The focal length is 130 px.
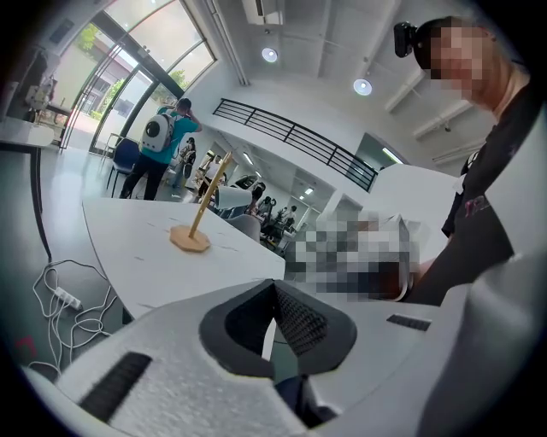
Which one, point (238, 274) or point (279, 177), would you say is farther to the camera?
point (279, 177)

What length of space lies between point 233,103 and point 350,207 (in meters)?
5.484

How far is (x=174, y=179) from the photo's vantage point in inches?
133.70

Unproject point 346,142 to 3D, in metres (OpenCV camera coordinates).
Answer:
(2.324, -2.391, 3.435)

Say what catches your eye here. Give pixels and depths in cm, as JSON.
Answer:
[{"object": "tree", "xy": [201, 212], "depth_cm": 41.2}]

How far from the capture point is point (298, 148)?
3639mm

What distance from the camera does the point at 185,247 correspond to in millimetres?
362

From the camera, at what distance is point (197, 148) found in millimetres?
4229

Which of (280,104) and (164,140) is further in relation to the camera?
(280,104)

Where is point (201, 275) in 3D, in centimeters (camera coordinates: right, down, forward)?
(-20.0, 16.2, 31.5)

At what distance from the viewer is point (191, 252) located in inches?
14.66

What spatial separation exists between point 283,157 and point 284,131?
0.935m

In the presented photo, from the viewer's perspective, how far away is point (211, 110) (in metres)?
3.681

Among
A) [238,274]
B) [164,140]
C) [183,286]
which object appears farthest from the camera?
[164,140]

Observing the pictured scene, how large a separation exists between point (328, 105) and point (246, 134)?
9.483 ft

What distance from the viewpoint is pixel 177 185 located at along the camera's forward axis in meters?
3.565

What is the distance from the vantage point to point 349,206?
3628mm

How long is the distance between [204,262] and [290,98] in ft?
17.032
